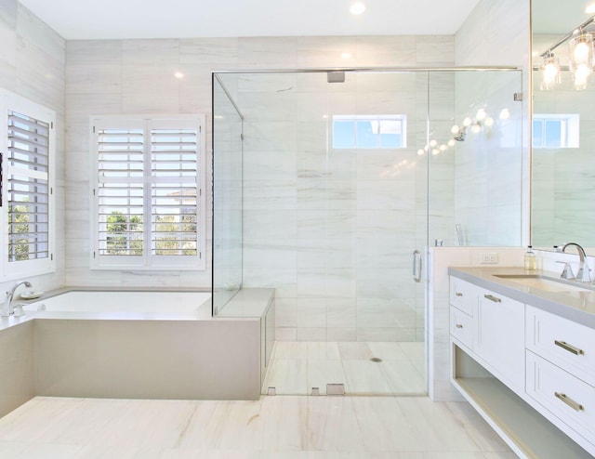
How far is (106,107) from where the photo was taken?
3.42 meters

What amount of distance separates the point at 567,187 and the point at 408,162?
0.89 metres

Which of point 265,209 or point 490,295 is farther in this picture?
point 265,209

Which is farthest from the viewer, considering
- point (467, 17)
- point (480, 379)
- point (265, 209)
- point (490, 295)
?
point (467, 17)

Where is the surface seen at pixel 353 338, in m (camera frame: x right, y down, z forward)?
(0.40, 0.77, 2.45)

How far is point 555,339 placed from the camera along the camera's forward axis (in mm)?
1282

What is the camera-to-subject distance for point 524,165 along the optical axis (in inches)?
88.0

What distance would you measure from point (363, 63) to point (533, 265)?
2.32 metres

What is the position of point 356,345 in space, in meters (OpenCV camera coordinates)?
(0.41, 0.81, 2.44)

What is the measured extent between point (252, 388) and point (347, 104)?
2009mm

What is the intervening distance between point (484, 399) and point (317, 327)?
43.1 inches

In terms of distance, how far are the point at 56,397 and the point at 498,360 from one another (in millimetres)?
2630

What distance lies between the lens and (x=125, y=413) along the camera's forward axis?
2066mm

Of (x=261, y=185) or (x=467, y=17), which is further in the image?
(x=467, y=17)

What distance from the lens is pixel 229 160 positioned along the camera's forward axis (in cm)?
246

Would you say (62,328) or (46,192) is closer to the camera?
(62,328)

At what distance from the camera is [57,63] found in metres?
3.31

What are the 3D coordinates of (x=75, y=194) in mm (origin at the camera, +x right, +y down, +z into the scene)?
(-2183, -343, 3430)

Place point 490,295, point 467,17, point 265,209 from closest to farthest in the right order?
1. point 490,295
2. point 265,209
3. point 467,17

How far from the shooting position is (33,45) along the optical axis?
3027 millimetres

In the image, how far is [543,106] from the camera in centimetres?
209

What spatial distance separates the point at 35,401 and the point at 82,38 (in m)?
3.20

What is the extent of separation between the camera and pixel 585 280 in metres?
1.70
